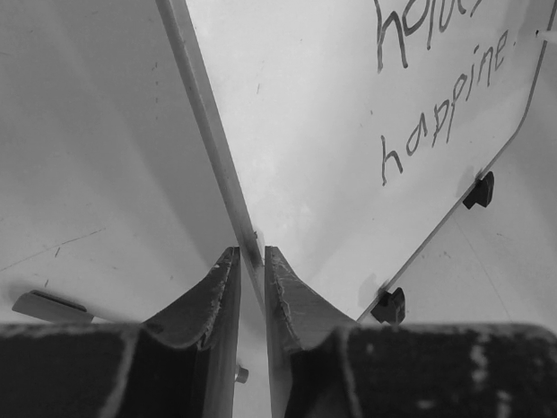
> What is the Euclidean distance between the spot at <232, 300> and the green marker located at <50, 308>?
~0.187m
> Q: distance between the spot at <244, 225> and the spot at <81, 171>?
~0.180m
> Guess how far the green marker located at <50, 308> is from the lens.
~0.234m
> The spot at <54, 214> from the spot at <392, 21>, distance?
~0.233m
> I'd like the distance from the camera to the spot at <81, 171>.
~0.266m
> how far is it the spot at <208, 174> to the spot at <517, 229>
~0.304m
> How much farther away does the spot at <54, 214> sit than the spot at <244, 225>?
~0.109m
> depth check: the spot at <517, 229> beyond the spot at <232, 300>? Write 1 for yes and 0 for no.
1
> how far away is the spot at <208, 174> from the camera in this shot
~0.301m
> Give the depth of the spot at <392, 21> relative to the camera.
~0.165m
